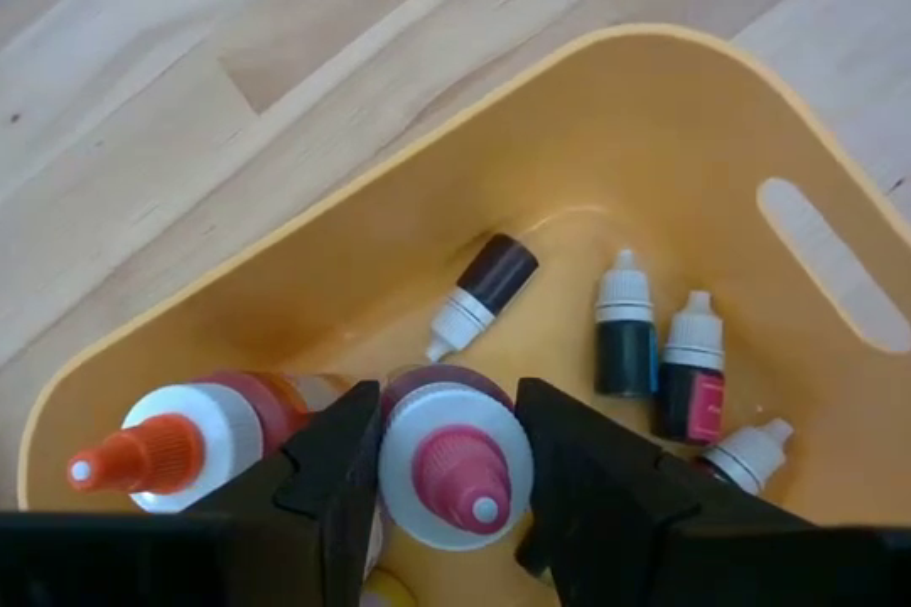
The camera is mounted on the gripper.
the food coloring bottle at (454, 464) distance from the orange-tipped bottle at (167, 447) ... 5.3 cm
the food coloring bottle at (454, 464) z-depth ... 8.3 cm
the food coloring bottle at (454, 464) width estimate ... 2.5 cm
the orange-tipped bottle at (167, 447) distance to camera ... 9.9 cm
